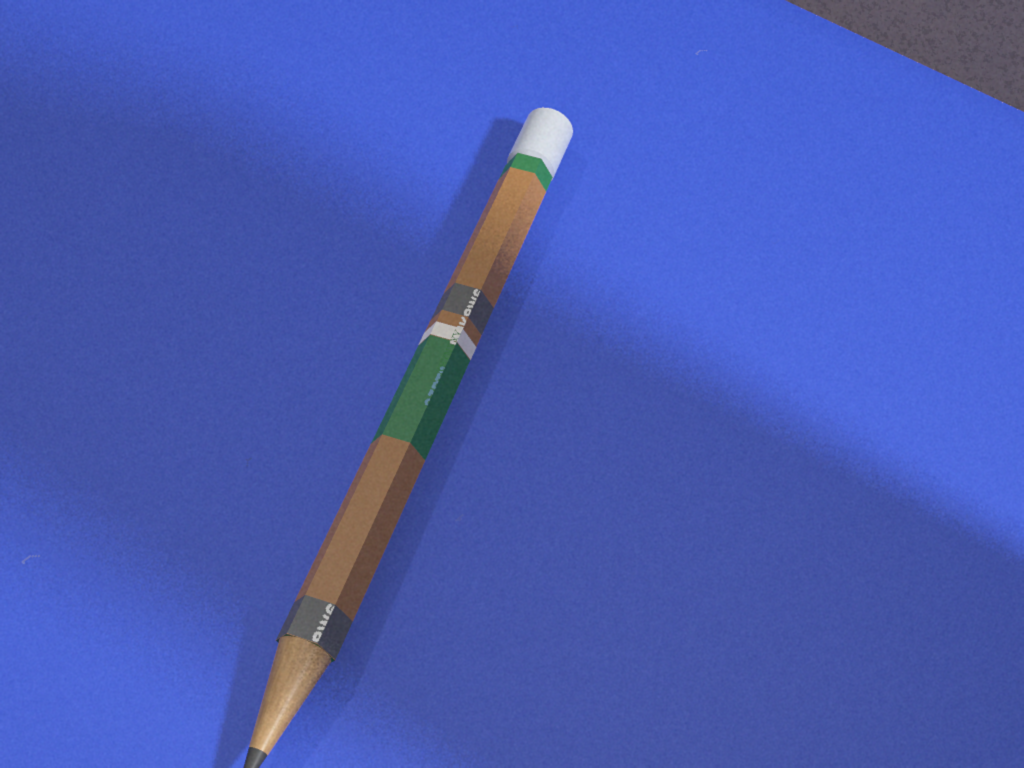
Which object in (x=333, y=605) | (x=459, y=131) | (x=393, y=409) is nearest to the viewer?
(x=333, y=605)

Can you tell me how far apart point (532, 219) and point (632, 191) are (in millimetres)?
24

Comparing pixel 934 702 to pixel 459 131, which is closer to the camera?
pixel 934 702

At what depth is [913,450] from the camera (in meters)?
0.22

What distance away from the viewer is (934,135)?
0.857 ft

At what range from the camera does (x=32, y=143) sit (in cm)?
25.7

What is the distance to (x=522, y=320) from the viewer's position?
232 millimetres

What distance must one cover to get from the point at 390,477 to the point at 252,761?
4.8cm

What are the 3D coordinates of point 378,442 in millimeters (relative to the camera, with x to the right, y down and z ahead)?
(-21, 9, 206)

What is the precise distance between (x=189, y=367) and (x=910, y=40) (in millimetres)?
164

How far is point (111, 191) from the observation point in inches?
9.82

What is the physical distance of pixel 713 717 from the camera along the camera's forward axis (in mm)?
189

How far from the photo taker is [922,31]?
0.880 ft

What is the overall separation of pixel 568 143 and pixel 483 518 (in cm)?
8.4

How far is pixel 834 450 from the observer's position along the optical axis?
21.7 centimetres

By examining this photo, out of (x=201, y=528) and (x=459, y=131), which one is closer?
(x=201, y=528)

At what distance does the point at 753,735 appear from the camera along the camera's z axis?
7.38 inches

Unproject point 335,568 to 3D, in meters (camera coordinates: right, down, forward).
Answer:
(-0.027, 0.028, 0.192)

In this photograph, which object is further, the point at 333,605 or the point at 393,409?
the point at 393,409

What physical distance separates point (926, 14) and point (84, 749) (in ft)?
0.69

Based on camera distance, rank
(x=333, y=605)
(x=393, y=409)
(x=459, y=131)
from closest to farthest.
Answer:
(x=333, y=605) → (x=393, y=409) → (x=459, y=131)

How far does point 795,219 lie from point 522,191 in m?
0.05

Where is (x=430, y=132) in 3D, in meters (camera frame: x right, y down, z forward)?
(-0.017, -0.051, 0.260)
